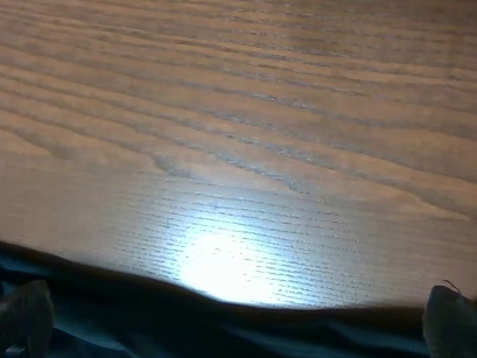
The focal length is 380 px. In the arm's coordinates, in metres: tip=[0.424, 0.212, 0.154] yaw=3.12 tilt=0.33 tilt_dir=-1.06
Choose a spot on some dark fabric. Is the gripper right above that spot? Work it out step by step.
Dark fabric: pixel (144, 334)
Going straight down, the gripper lands at: (281, 193)
Offset right in the image ≈ -0.097 m
Offset up in the image ≈ -0.106 m
Image right, in the arm's axes = (cos(yaw), sin(yaw)) = (cos(3.12), sin(3.12)) = (-1.000, 0.022)
Image up, in the arm's axes = (-sin(yaw), cos(yaw)) = (-0.022, -1.000)
Move = offset right · image right + offset up · image up = -0.097 · (-1.000, 0.022) + (-0.106) · (-0.022, -1.000) = (0.099, 0.104) m
Target = tip + move = (0.424, 0.212) + (0.099, 0.104) = (0.523, 0.316) m
Distance to move = √(0.099² + 0.104²) = 0.144 m
Lined up (within 0.02 m)? 0.144 ≥ 0.02, so no
